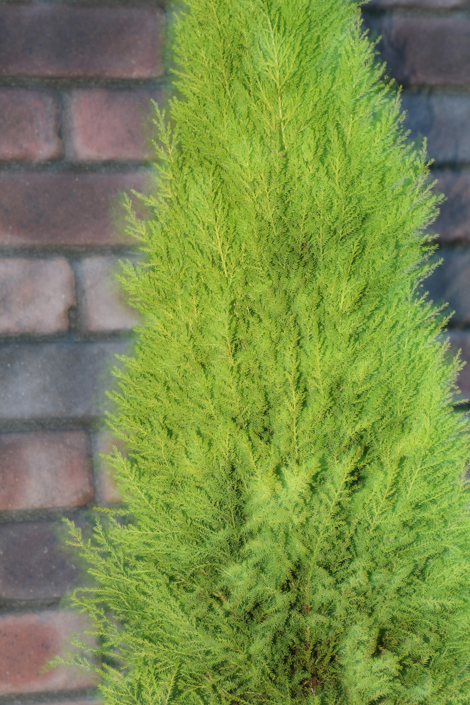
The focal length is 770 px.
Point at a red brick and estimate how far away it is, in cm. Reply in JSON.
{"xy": [111, 124], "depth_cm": 68.6}
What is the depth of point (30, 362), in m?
0.699
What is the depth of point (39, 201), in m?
0.685
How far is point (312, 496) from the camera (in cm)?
52.1
